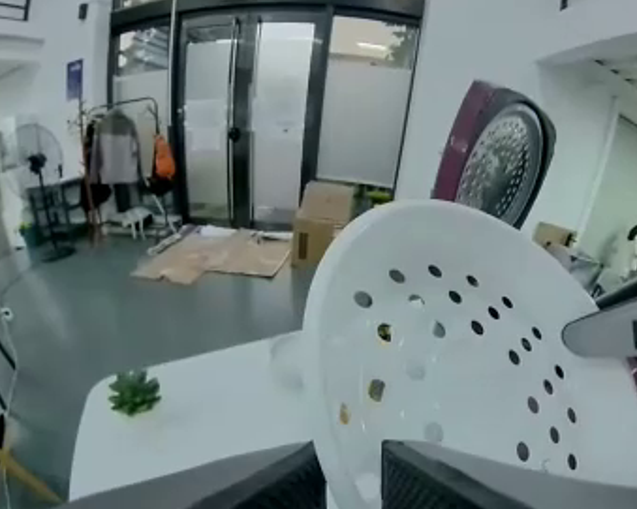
1. I'd like the distance from the camera to the spot at pixel x=267, y=83. Round it. Tell me briefly.
279 centimetres or so.
2. what is distance of the spot at pixel x=312, y=124 to the camera
Round it. Tell me briefly.
Looks like 289 centimetres.
3. How far back from the lens is the spot at pixel x=250, y=340? Round it. Answer in a sentence.
That's 164 centimetres.
4. What's the depth to the spot at pixel x=147, y=156? Round it. Tell me briefly.
Looks like 297 centimetres.
5. camera to the spot at pixel x=382, y=102 distance pls
Round it. Tell me briefly.
Estimated at 276 centimetres.
